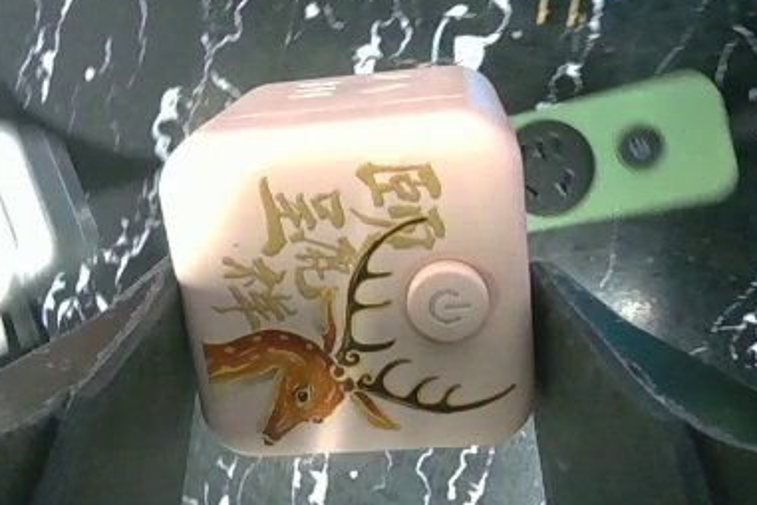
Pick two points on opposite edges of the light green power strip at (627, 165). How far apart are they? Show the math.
True size: about 4.8 cm
Edges: (615, 90), (635, 214)
Apparent size = sqrt((635 - 615)^2 + (214 - 90)^2) = 126 px
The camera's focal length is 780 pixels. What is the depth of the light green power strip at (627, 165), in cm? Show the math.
Distance from the camera = focal length * true size / apparent size = 780 * 4.8 / 126 = 29.7 cm
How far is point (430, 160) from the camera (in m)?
0.115
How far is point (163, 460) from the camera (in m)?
0.113
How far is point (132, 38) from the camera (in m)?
0.408
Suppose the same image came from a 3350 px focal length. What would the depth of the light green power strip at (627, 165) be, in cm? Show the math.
Distance from the camera = focal length * true size / apparent size = 3350 * 4.8 / 126 = 127.6 cm
